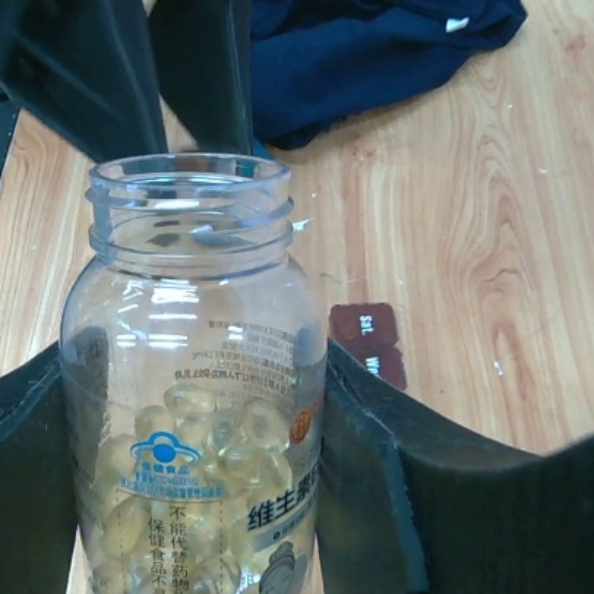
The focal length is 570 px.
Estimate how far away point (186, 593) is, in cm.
10.2
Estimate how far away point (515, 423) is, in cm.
34.3
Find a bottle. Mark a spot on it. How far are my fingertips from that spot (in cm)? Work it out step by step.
Where the fingertips would meet: at (200, 340), depth ≈ 14.9 cm
Bottle: at (195, 335), depth ≈ 9.2 cm
Ahead = object depth - fingertip depth = 9.2 - 14.9 = -5.7 cm
Right of the fingertips ≈ 0.2 cm
Down from the fingertips ≈ -0.8 cm
Straight-line distance = sqrt(ahead^2 + right^2 + down^2) = sqrt((-5.7)^2 + 0.2^2 + (-0.8)^2) = 5.8 cm
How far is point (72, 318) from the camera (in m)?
0.103
